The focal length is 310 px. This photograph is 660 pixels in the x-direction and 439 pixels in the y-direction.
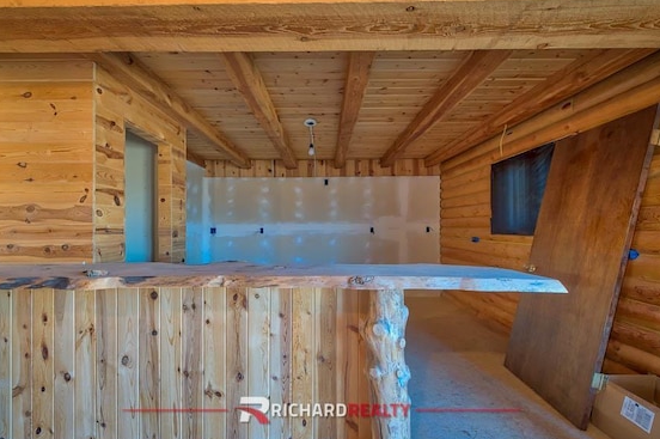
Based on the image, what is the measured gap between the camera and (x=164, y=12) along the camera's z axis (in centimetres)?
115

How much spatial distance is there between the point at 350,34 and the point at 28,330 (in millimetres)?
2352

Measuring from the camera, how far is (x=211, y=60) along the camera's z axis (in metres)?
2.03

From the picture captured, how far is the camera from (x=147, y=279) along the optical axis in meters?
1.29

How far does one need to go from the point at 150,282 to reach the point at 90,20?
1.05 meters

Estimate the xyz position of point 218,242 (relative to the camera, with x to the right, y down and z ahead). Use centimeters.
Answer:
(-194, 40, 534)

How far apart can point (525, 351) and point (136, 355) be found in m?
2.88

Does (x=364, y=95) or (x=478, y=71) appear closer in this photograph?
(x=478, y=71)

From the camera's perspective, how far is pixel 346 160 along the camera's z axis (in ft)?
17.6

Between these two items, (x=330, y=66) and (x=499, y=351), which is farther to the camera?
(x=499, y=351)

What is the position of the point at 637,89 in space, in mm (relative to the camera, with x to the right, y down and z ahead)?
(2002, -848, 2104)

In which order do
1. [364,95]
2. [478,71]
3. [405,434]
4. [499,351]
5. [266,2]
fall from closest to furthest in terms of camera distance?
1. [266,2]
2. [405,434]
3. [478,71]
4. [364,95]
5. [499,351]

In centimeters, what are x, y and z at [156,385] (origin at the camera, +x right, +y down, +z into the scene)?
(-102, 97, 179)

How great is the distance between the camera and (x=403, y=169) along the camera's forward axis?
5.47 metres

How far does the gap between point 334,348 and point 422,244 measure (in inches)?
157

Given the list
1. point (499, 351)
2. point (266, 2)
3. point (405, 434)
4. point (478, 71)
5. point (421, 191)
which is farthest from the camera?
point (421, 191)

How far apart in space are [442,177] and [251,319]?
14.9 ft

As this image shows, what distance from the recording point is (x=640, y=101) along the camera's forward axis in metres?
2.09

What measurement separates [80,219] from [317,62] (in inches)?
69.0

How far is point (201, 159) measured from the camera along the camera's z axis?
16.9 feet

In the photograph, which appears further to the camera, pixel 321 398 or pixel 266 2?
pixel 321 398

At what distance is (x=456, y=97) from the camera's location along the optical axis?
8.15 ft

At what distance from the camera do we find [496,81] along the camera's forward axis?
2450 mm
